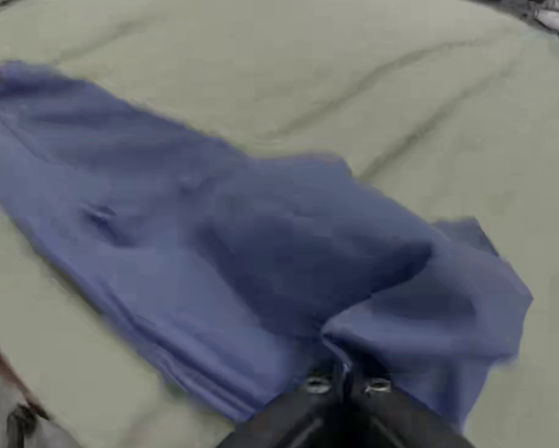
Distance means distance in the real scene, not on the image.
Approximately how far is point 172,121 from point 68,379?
0.21 meters

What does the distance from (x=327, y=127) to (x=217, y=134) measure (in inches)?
3.83

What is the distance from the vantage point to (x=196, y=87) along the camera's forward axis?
0.34 meters

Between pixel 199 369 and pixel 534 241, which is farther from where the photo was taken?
pixel 534 241

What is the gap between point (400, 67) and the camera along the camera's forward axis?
38.3cm

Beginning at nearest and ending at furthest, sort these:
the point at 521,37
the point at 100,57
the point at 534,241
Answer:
1. the point at 534,241
2. the point at 100,57
3. the point at 521,37

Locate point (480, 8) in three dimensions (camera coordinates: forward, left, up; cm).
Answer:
(69.3, -50.6, 58.2)

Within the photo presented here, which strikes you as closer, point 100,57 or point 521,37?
point 100,57

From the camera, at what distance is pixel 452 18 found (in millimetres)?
572

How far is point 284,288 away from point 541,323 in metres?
0.17

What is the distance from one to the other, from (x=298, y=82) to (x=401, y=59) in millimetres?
160

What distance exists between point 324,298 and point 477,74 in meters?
0.41

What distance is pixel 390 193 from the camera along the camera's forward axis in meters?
0.25

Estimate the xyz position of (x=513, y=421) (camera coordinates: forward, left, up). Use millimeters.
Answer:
(143, -125, -114)

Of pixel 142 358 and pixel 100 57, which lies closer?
pixel 142 358

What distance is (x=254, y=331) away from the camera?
162 millimetres

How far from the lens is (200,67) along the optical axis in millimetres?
374

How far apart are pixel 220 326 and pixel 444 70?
0.42 meters

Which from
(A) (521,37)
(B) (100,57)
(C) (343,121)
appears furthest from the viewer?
(A) (521,37)

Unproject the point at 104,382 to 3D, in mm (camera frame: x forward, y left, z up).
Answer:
(165, 98, -84)

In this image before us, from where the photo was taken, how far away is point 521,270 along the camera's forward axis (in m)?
0.20

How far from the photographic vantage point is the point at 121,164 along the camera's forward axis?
0.832 ft

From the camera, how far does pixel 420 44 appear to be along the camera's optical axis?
0.45m
